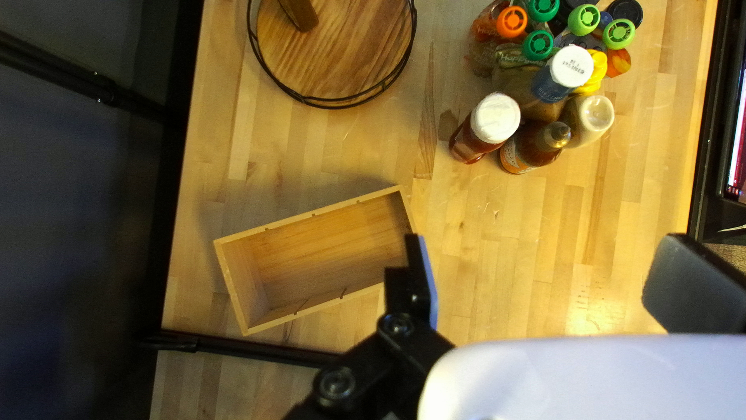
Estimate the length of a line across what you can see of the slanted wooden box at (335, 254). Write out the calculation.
True size ≈ 26.7 cm
Edge pixels: (227, 288), (413, 230)
Size in the image = sqrt((413 - 227)^2 + (288 - 230)^2) = 195 px
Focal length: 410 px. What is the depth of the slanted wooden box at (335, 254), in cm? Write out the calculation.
Distance from the camera = focal length * true size / size in the image = 410 * 26.7 / 195 = 56.1 cm
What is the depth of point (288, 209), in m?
0.62
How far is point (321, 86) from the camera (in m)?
0.60
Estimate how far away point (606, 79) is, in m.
0.61
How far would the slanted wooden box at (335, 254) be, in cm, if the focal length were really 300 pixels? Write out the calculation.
Distance from the camera = focal length * true size / size in the image = 300 * 26.7 / 195 = 41.1 cm
